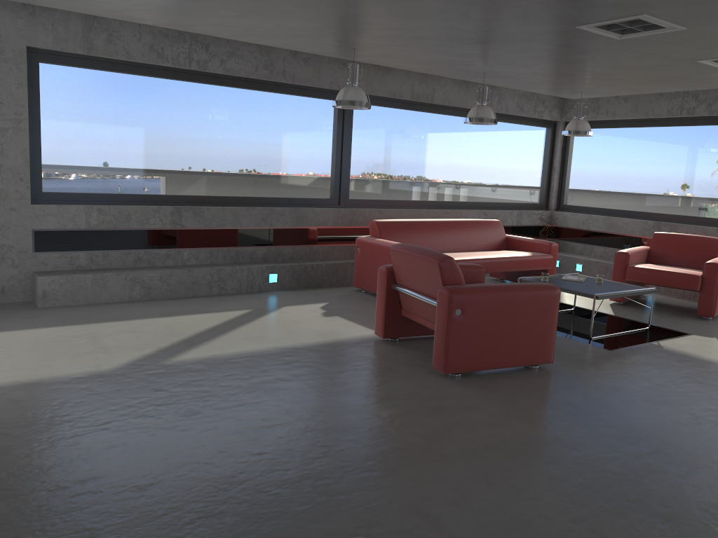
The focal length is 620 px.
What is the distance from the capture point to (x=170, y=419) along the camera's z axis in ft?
11.7

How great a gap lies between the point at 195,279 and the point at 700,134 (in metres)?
7.10

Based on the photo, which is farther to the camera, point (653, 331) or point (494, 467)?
point (653, 331)

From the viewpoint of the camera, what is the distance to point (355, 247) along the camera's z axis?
27.5 ft

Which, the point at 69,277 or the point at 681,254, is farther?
the point at 681,254

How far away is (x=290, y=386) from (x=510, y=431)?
57.9 inches

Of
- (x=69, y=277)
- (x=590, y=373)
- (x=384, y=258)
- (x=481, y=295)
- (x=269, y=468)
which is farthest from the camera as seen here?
(x=384, y=258)

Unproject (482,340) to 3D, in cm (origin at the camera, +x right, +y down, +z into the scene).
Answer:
(91, 53, 458)

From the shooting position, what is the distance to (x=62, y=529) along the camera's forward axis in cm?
246

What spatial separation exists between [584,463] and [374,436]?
1127 millimetres

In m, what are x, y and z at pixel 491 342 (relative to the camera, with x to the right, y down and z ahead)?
(0.98, 0.55, 4.61)

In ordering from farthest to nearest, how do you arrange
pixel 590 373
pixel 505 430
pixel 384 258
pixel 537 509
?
pixel 384 258 → pixel 590 373 → pixel 505 430 → pixel 537 509

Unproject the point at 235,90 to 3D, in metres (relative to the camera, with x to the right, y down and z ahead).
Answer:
(-1.44, -2.08, 7.23)

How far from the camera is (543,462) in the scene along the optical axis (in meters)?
3.28

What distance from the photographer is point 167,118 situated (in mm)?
6852

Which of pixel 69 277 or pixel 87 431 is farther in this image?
pixel 69 277

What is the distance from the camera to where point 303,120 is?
7796 mm

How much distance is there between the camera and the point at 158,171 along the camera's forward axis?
688 centimetres

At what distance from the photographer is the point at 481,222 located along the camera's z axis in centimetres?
859

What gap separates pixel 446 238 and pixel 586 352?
3.00 metres

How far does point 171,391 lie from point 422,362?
1.93 metres

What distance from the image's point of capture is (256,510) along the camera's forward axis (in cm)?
268

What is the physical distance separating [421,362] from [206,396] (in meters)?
1.75
